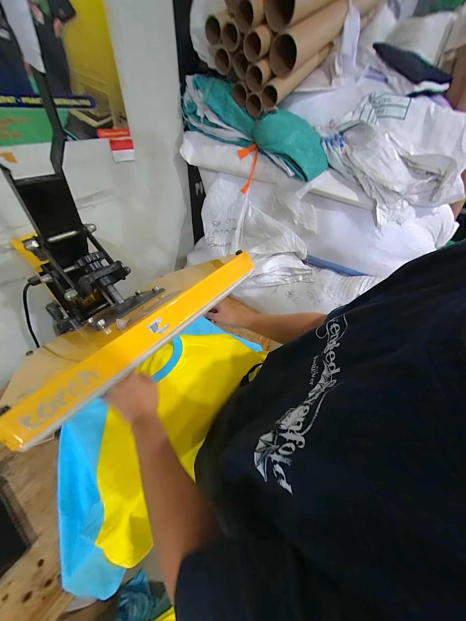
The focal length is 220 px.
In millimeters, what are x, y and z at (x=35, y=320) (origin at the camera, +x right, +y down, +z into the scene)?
(-556, 29, 611)

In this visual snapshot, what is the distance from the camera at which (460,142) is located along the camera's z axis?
69.9 cm

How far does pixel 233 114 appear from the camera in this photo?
68.7 centimetres

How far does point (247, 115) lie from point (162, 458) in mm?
923

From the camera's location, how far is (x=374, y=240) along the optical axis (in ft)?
2.333

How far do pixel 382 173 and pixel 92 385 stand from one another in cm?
87.4

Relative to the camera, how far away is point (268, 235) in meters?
0.807

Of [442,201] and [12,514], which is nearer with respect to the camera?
[12,514]

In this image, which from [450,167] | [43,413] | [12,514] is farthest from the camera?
[450,167]

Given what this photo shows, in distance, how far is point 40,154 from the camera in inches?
19.21

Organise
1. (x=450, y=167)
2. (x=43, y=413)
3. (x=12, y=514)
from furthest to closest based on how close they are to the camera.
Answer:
(x=450, y=167), (x=12, y=514), (x=43, y=413)

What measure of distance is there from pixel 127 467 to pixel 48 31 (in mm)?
866

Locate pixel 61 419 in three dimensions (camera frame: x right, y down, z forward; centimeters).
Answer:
(-17.3, 11.0, 21.8)

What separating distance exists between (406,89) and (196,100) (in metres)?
0.761

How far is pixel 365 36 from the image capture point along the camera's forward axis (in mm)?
1030

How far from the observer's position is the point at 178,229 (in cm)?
103.5

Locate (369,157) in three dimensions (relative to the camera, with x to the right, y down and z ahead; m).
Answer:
(0.404, -0.454, 0.639)

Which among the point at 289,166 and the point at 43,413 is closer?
the point at 43,413

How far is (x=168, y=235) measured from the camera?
0.997m

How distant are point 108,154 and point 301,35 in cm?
63.8

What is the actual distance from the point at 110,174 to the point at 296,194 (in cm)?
58.8

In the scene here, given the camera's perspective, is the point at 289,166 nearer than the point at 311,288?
Yes

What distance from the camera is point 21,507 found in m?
0.446
